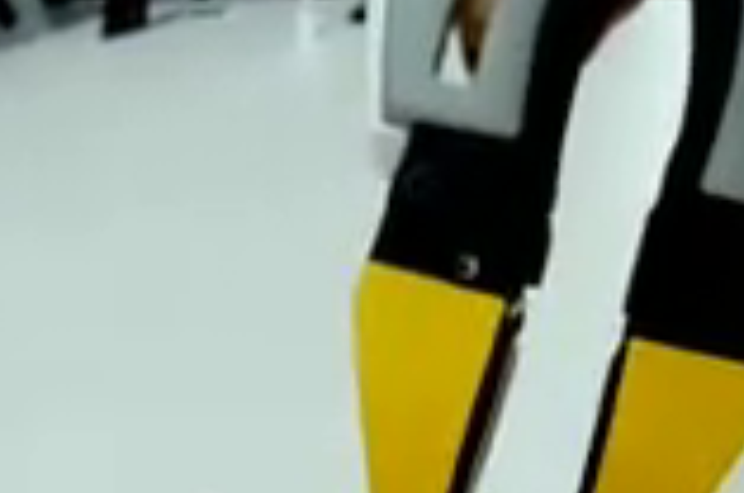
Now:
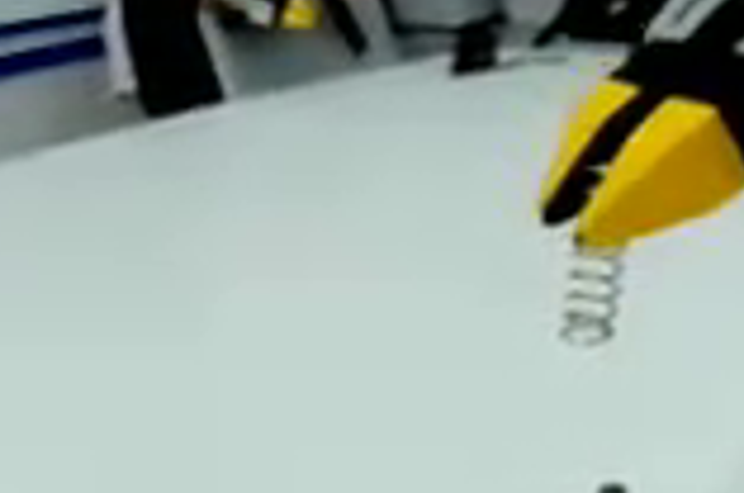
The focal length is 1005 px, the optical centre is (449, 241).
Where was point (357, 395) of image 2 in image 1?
out of view
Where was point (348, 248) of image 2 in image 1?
out of view
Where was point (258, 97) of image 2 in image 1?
out of view
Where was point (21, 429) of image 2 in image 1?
out of view
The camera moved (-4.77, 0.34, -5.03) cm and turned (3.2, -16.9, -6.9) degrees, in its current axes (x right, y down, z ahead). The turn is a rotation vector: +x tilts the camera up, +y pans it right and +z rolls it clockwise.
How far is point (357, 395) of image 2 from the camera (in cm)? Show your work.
In image 1: out of view, so can't triangulate
Estimated depth ≈ 55.6 cm
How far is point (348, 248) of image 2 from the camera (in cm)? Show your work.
In image 1: out of view, so can't triangulate
Estimated depth ≈ 80.2 cm
